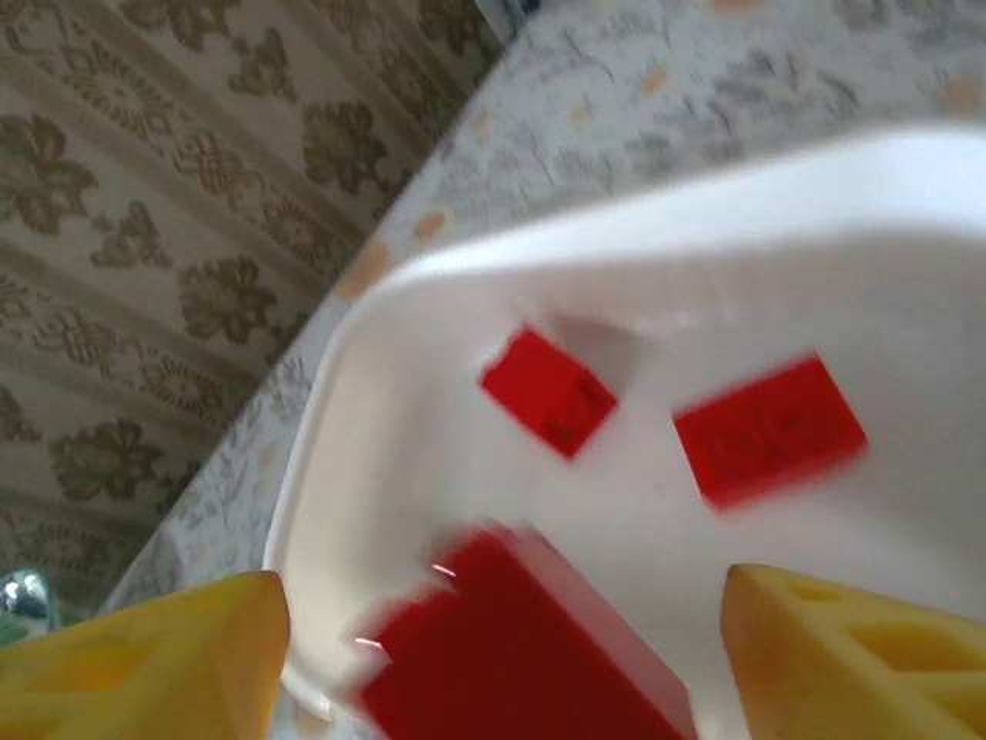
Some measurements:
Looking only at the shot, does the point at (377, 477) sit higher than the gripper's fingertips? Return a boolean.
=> True
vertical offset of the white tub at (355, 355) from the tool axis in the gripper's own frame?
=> Down by 2.9 cm
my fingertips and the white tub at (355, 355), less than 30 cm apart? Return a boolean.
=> True
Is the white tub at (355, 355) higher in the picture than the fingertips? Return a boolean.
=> True
